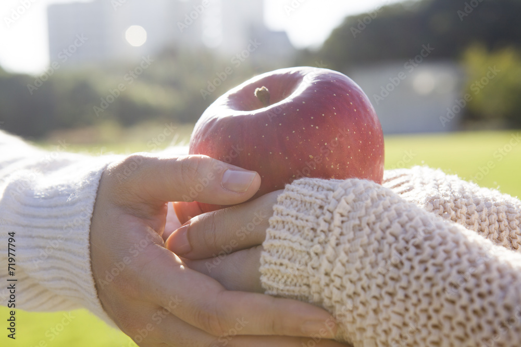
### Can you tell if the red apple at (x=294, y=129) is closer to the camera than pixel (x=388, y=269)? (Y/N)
N

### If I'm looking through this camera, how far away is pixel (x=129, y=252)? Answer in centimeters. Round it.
I'd say 22 cm.

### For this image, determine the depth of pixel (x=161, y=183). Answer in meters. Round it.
The camera is 0.22 m from pixel (x=161, y=183).

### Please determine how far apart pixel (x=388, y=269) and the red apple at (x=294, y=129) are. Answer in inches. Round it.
Straight line: 3 in.

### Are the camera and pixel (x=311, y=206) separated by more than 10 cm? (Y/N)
Y

